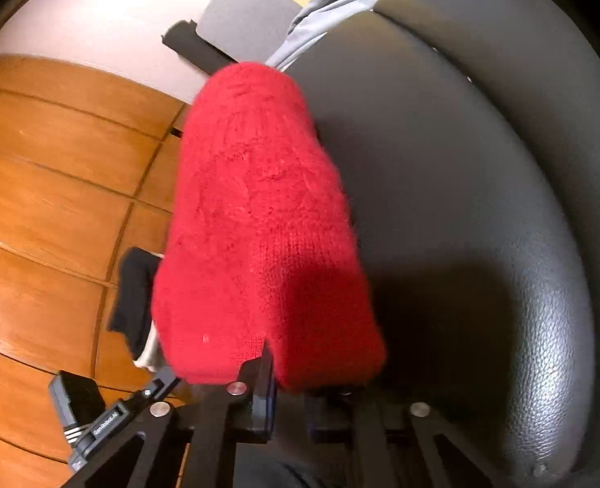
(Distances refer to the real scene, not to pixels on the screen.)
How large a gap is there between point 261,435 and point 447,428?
0.187ft

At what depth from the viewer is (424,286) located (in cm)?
10.6

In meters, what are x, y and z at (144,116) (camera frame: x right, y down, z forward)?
(-0.763, -0.671, 0.975)

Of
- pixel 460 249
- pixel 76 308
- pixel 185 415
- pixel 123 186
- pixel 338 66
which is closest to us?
pixel 185 415

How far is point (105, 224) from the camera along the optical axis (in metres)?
0.756

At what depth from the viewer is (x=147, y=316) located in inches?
15.82

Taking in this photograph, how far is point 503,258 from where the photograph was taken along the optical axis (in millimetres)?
80

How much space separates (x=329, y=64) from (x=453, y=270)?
0.313 m

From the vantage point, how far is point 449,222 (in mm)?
106

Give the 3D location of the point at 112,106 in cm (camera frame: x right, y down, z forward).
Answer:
(-91.3, -73.0, 86.4)

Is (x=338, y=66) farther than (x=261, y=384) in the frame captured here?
Yes

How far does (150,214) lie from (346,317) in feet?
3.419

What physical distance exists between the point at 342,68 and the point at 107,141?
1101mm

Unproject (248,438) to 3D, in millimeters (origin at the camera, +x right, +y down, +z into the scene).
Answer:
(-15, 58, 58)

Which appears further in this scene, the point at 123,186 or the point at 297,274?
the point at 123,186

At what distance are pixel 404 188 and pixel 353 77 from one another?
171 millimetres

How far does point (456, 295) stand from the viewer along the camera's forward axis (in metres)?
0.093

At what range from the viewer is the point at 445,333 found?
0.090 meters

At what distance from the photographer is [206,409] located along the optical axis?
0.197 ft

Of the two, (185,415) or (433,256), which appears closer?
(185,415)

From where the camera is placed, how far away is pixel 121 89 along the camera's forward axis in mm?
915

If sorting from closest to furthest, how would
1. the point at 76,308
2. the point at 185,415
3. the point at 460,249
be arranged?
the point at 185,415
the point at 460,249
the point at 76,308

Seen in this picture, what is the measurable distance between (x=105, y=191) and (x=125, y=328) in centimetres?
70.1
